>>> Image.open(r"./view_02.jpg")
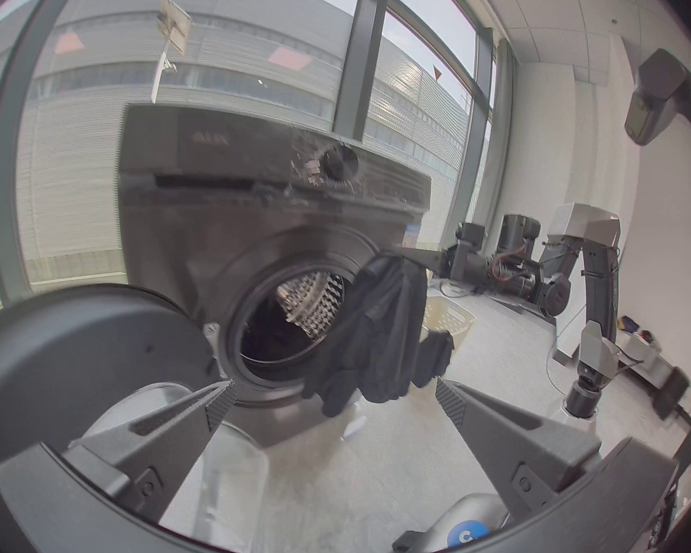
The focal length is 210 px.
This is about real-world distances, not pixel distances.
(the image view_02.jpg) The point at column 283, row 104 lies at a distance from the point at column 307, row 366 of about 101.5 centimetres.
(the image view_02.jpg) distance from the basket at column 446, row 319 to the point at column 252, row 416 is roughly 101.2 centimetres
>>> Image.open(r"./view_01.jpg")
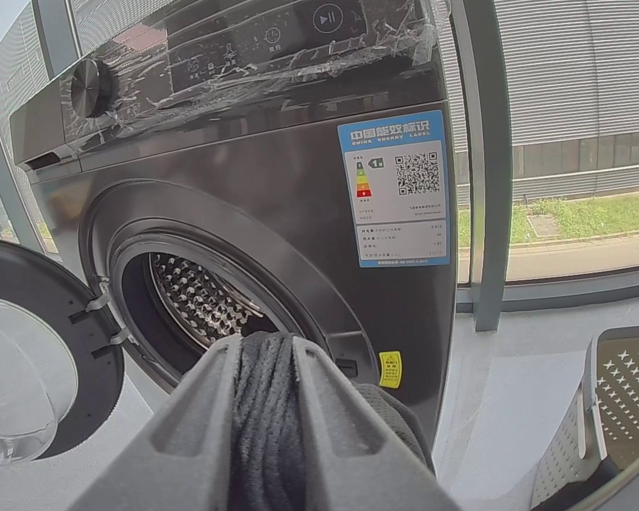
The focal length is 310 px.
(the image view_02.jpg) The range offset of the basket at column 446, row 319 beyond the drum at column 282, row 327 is 46.7 centimetres.
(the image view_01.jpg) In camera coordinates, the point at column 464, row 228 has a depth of 86.1 centimetres.
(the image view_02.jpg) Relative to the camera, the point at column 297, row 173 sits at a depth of 27.3 centimetres.
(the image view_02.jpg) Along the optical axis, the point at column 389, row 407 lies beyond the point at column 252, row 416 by 37.0 centimetres.
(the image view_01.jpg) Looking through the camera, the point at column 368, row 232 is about 22.8 centimetres away.
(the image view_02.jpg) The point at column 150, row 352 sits 12.9 centimetres from the camera.
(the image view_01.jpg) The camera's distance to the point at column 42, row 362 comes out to 34.6 centimetres.
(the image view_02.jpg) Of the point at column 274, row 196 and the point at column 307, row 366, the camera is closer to the point at column 274, row 196.
